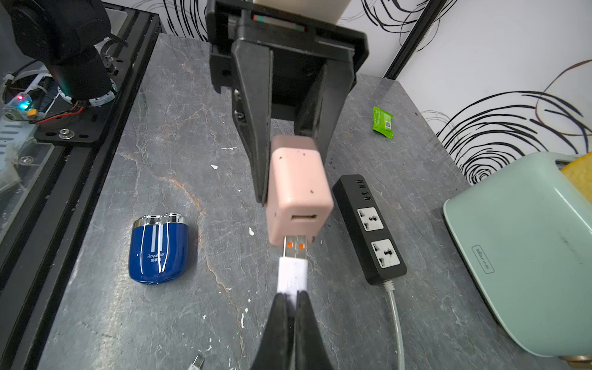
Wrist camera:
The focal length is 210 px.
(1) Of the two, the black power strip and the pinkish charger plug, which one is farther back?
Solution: The black power strip.
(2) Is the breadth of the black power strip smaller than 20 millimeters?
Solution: No
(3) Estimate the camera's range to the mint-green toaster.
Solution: The depth is 280 millimeters.
